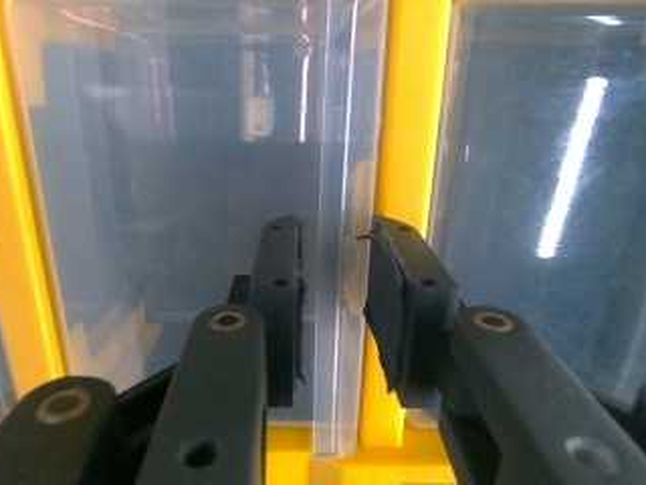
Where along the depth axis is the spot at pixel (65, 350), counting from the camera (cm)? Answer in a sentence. The photo places the spot at pixel (65, 350) at a depth of 10.3 cm.
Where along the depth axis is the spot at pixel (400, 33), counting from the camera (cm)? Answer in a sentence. The photo places the spot at pixel (400, 33) at a depth of 8.6 cm.
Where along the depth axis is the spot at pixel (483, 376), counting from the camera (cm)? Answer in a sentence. The photo places the spot at pixel (483, 376) at a depth of 6.2 cm.
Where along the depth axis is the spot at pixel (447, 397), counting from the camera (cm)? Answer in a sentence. The photo places the spot at pixel (447, 397) at a depth of 7.4 cm.
